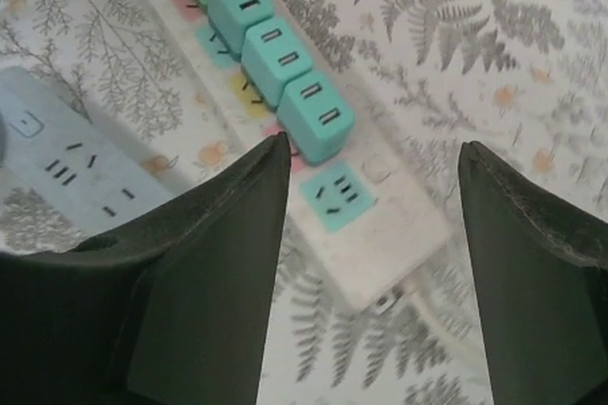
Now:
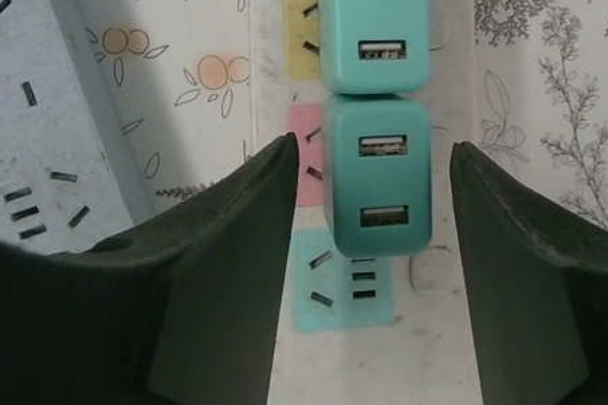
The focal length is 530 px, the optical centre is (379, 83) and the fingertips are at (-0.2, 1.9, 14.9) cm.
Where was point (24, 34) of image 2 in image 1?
[111, 167]
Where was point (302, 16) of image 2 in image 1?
[243, 91]
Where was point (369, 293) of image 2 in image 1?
[354, 195]
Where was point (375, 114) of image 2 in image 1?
[302, 82]
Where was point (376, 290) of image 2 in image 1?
[357, 192]
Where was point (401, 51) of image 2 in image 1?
[297, 57]
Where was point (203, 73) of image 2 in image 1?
[204, 159]
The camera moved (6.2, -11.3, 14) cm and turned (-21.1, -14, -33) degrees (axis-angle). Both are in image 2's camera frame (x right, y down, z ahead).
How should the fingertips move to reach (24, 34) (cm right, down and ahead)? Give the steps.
In image 1: (111, 167)
Lens distortion: small
With the camera's turn undone = (111, 167) rotated by (21.1, 14, 33) degrees = (295, -140)
Disparity in x = 295 − 24 = 271 px
Pixels from centre = 295 − 379 = -84 px
Depth = (focal length × move right − pixels from centre × move ahead) / disparity = (530 × 6.2 − (-84) × 14) / 271 = (3286 − (-1176)) / 271 = 4462 / 271 = 16.5 cm
Right of the camera ≈ -11.2 cm
Down from the camera ≈ -1.6 cm
Offset = (right, down, depth) − fingertips = (-11.2, -1.6, 16.5) − (-0.2, 1.9, 14.9) = (-11.0, -3.5, 1.6) cm
Between the fingers? no
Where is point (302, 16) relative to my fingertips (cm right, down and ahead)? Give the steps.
In image 1: (243, 91)
Lens distortion: small
With the camera's turn undone = (243, 91) rotated by (21.1, 14, 33) degrees = (440, -144)
Disparity in y = -144 − 16 = -160 px
Pixels from centre = -144 − 83 = -227 px
Depth = (focal length × move down − pixels from centre × move ahead) / disparity = (530 × (-11.3) − (-227) × 14) / (-160) = (-5989 − (-3178)) / (-160) = -2811 / (-160) = 17.6 cm
Right of the camera = (x − centre x) × depth / focal length = (302 − 379) × 17.6 / 530 = -2.6 cm
Down from the camera = (y − centre y) × depth / focal length = (16 − 83) × 17.6 / 530 = -2.2 cm
Offset = (right, down, depth) − fingertips = (-2.6, -2.2, 17.6) − (-0.2, 1.9, 14.9) = (-2.4, -4.1, 2.7) cm
Between the fingers? no
